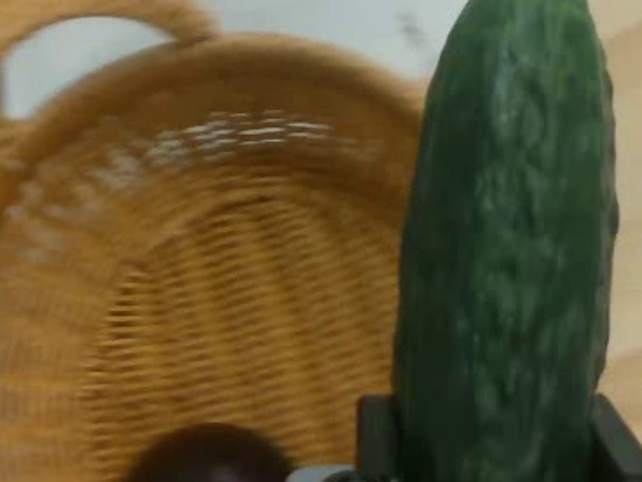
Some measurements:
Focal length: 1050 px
Question: What depth would a depth sensor at the camera report for the point at (341, 107)? Measure in centimetres. Answer in JSON.
Answer: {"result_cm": 39.7}

Question: Need to know if the point at (536, 14) is further from the camera than the point at (39, 189). Answer in JSON.
Answer: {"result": false}

Question: Between the point at (461, 205) and the point at (81, 416), which is further from where the shot was taken? Answer in JSON.
Answer: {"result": "point at (81, 416)"}

Question: Estimate the distance that separates the point at (81, 416) and the point at (39, 189). Measure in centimetres. Answer in JSON.
Answer: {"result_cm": 10.0}

Question: distance the point at (536, 14) and the point at (461, 205)
Measure in centimetres. Answer in JSON.
Answer: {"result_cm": 3.0}

Question: Find the depth of the point at (60, 285). Measure in centimetres. Answer in JSON.
Answer: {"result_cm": 46.0}

Question: How far does the point at (262, 208) lie from the point of view of this shot? Measure in centimetres. Answer in JSON.
Answer: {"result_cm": 44.6}

Question: Checking: how far is the point at (341, 107) from the point at (60, 285)? Measure in centimetres. Answer in JSON.
Answer: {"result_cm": 15.3}

